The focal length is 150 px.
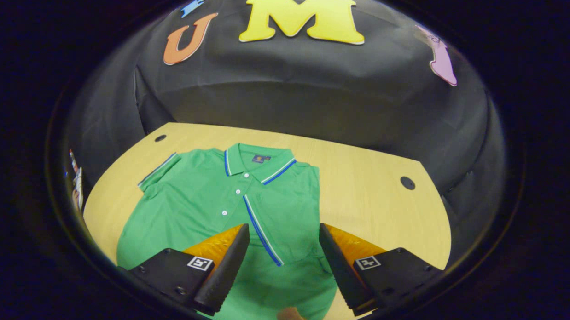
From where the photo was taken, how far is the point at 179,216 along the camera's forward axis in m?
0.189

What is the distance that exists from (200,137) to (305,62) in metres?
0.414

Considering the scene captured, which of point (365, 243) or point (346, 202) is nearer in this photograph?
point (365, 243)

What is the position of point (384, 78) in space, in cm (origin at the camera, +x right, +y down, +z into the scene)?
(26.6, -25.2, 26.6)

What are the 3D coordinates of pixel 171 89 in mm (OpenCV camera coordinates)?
(-486, -348, 414)

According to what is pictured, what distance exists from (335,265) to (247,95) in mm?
479

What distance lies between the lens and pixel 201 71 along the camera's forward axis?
14.10 inches

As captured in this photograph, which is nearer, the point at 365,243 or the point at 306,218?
the point at 365,243

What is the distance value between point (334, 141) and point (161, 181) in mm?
511

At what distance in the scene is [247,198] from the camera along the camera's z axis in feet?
0.810

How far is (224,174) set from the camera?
29.6 centimetres

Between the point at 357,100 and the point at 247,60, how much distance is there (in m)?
0.342

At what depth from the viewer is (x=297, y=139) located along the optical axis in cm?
45.6

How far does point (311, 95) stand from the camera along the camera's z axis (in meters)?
0.366

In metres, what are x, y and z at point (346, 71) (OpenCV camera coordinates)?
(0.158, -0.263, 0.291)

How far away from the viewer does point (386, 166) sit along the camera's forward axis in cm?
35.9

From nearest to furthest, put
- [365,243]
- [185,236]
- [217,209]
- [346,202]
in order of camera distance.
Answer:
[365,243] < [185,236] < [217,209] < [346,202]

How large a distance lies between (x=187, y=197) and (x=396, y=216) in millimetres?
424

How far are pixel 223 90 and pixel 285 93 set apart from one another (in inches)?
8.07

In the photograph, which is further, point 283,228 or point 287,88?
point 287,88

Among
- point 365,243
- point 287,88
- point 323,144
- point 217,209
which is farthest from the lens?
point 323,144

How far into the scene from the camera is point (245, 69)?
0.346 meters

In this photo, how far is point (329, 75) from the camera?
0.311m
